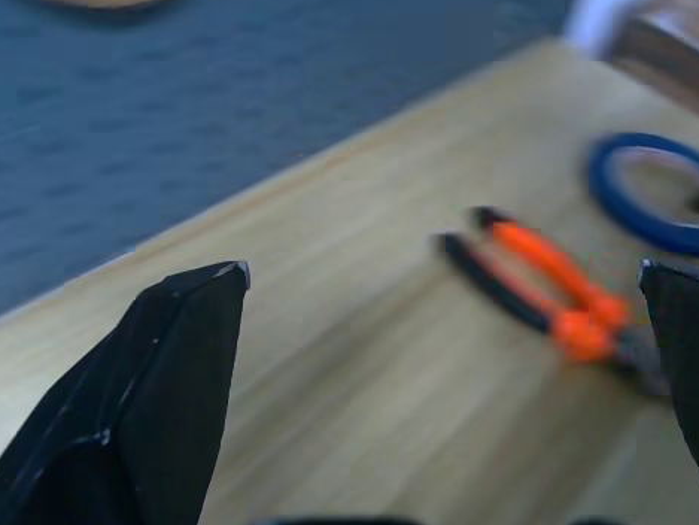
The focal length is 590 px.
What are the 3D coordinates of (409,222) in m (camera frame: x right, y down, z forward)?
(0.036, -0.023, 0.348)

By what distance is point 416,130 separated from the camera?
1.326ft

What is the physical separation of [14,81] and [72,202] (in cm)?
6.6

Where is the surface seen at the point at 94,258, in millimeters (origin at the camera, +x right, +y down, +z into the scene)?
(-125, -2, 301)

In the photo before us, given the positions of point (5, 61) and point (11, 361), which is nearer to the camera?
point (5, 61)

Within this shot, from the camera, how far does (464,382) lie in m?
0.285

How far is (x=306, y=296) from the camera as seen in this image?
0.313 meters

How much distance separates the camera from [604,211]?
379mm

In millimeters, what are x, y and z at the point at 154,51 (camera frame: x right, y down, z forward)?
(-80, -87, 243)

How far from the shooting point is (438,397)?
27.9cm

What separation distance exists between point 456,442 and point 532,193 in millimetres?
186

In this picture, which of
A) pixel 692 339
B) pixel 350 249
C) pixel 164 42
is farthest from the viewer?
pixel 350 249

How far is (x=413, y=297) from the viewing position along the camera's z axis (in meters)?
0.317

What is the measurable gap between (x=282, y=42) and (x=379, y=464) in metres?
0.205

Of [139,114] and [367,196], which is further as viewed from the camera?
[367,196]

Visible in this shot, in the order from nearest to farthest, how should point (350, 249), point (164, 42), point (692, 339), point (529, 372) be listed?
point (692, 339), point (164, 42), point (529, 372), point (350, 249)

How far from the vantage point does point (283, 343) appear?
0.967 ft

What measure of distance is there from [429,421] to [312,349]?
0.219 ft

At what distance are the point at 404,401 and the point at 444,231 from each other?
113mm

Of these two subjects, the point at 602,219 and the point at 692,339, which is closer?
the point at 692,339

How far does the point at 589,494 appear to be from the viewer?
9.90 inches

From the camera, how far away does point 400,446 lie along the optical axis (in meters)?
0.265

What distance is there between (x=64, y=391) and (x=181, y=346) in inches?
0.54
